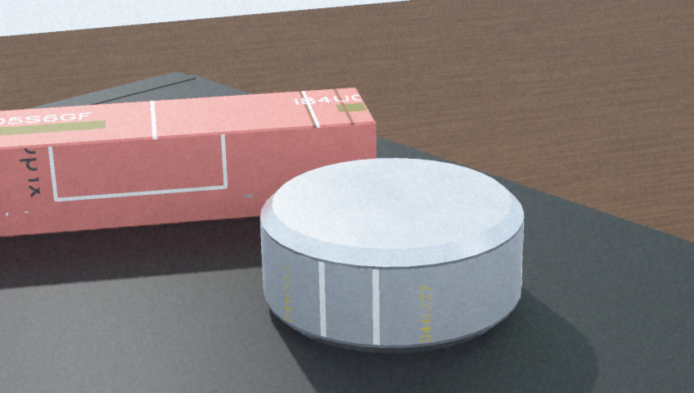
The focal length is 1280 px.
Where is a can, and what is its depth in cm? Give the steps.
Position in the image: (392, 254)
Endpoints: (262, 255), (522, 255)
Apparent size = 522 - 262 = 260 px
True size ≈ 8.2 cm
Distance = focal length × true size / apparent size = 1280 × 8.2 / 260 = 40.4 cm
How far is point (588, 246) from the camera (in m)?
0.460
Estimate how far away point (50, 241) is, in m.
0.473
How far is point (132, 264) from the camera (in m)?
0.453
